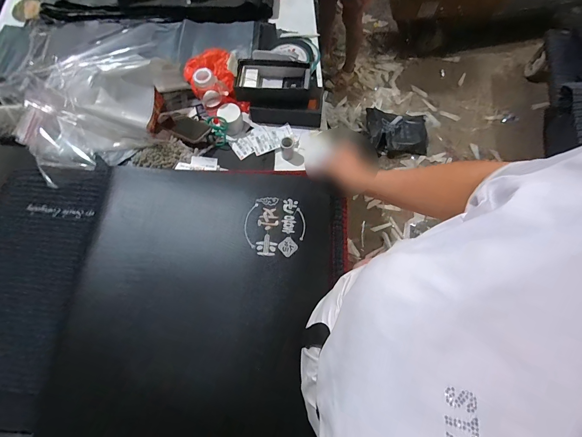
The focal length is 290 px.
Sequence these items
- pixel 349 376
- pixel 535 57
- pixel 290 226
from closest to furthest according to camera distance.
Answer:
pixel 349 376
pixel 290 226
pixel 535 57

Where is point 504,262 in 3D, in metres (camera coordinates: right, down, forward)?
(0.146, 0.030, 0.195)

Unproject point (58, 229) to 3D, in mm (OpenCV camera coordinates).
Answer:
(-572, 28, 705)

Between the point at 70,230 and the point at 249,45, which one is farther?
the point at 249,45

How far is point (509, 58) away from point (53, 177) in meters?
2.498

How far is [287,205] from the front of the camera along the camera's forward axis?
0.704 m

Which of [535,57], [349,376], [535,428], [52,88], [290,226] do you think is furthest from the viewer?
[535,57]

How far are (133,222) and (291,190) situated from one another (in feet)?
1.310

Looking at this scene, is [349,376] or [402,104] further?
[402,104]

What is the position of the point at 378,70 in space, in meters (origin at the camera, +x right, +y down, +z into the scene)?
(0.570, -0.960, 1.858)

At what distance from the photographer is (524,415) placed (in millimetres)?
160

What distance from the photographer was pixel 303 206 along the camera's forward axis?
0.757 m

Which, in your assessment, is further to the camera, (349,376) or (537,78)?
(537,78)

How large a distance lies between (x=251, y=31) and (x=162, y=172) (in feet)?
1.879

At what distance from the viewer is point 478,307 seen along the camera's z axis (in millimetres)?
195

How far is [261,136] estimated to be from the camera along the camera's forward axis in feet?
2.827

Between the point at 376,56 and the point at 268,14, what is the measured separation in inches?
44.92

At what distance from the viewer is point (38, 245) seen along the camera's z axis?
69.1 cm

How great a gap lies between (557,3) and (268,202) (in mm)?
2361

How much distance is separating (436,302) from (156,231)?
26.08 inches

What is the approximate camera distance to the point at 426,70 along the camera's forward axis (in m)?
1.859

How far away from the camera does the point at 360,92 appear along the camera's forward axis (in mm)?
1821

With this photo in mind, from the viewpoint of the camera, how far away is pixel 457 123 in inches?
68.51
